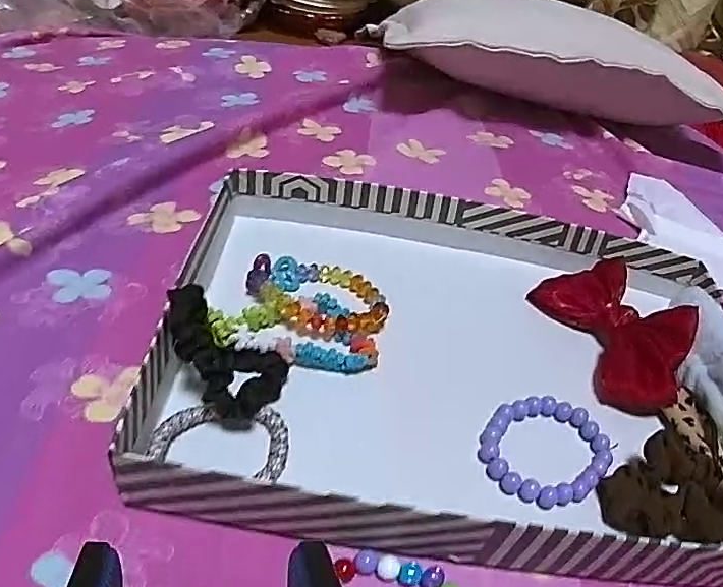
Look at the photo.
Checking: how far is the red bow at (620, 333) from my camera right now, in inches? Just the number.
13.6
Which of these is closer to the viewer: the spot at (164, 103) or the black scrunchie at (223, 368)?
black scrunchie at (223, 368)
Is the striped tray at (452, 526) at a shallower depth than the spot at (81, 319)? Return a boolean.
True
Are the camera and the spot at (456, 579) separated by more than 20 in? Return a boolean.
False
